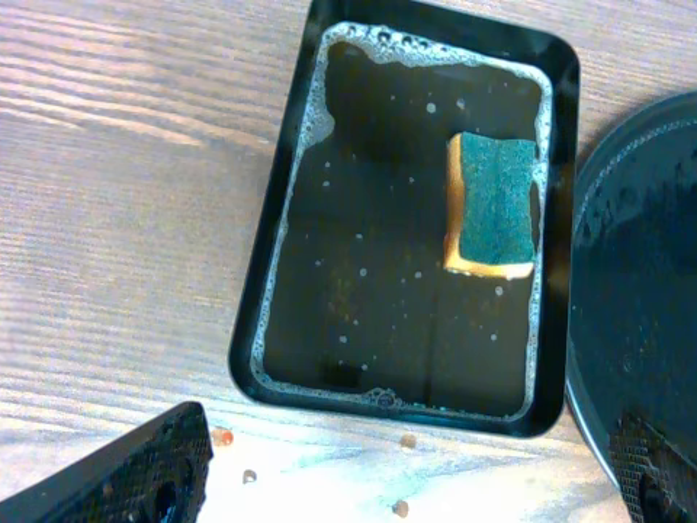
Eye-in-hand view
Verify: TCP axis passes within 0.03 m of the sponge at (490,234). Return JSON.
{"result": false}
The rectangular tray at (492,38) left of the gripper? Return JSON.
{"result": false}
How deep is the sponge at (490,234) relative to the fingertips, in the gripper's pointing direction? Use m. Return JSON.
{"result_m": 0.203}
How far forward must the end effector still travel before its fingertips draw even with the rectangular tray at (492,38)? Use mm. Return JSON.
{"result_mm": 302}
